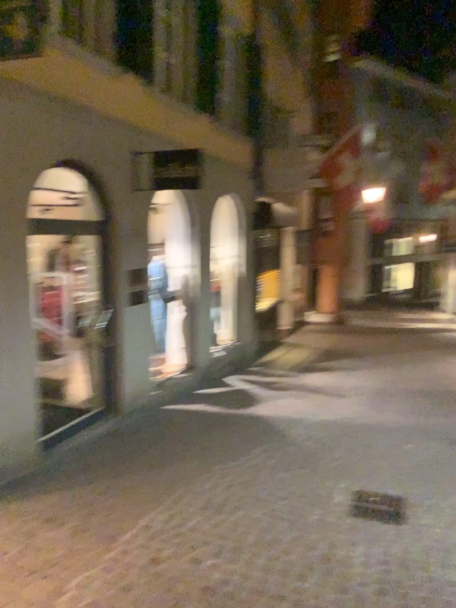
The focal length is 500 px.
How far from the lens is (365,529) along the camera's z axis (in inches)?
133

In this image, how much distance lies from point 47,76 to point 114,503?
11.0 feet

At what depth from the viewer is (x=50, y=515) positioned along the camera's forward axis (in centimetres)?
338

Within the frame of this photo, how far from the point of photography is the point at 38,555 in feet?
9.46

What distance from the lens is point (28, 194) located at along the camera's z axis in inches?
157

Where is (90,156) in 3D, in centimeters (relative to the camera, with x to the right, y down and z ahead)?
(-131, -135, 484)

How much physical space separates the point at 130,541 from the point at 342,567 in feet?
4.16

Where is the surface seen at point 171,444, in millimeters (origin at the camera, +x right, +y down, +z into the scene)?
(-546, 1430, 4910)

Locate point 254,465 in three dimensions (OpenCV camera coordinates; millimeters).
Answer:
(240, 1492, 4473)

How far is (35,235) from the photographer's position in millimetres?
4285

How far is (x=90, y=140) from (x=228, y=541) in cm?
366

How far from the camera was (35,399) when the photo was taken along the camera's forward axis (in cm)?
423

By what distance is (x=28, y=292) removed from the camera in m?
4.03

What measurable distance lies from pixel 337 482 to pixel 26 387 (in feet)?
8.69

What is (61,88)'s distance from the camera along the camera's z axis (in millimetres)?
4180

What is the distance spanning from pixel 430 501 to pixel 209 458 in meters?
1.87

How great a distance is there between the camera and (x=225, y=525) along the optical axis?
3355 mm
